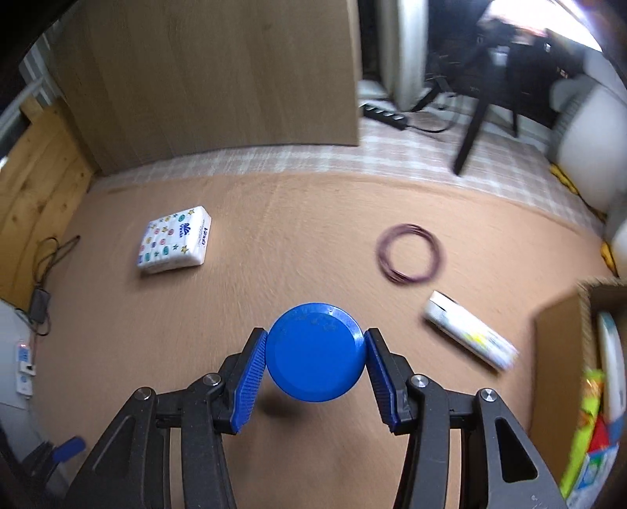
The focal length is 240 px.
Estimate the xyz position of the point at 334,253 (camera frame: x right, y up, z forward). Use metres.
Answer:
(0.016, 0.014, 0.192)

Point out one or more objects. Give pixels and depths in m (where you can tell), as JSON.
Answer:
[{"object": "power strip", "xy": [385, 113], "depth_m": 0.253}, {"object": "cardboard box", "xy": [560, 352]}, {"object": "tan blanket", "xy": [274, 235], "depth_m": 0.208}, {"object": "patterned tissue pack", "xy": [174, 244], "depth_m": 0.190}, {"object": "blue round lid", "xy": [315, 354], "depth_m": 0.107}, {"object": "wood panel", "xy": [215, 78], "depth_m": 0.194}]

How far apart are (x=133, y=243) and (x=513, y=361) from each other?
0.41m

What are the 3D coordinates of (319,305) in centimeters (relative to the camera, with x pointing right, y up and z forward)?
(0.2, -1.6, 11.5)

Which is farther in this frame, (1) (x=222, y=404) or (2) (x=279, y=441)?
(2) (x=279, y=441)

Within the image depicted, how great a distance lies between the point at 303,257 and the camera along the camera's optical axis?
19.5 centimetres

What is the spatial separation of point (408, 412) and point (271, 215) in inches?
7.70

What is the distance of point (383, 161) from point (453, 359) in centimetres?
20.0

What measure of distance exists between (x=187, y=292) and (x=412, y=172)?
9.72 inches

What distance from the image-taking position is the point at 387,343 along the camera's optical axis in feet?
0.52

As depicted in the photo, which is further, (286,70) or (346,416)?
(286,70)

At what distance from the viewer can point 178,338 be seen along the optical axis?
0.18 m

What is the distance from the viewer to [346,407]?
0.475 ft

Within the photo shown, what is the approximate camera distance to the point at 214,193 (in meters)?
0.24

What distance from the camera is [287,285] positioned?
188 mm

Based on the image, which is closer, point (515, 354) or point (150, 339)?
point (515, 354)

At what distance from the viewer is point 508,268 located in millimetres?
161

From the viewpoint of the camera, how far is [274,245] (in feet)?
0.67
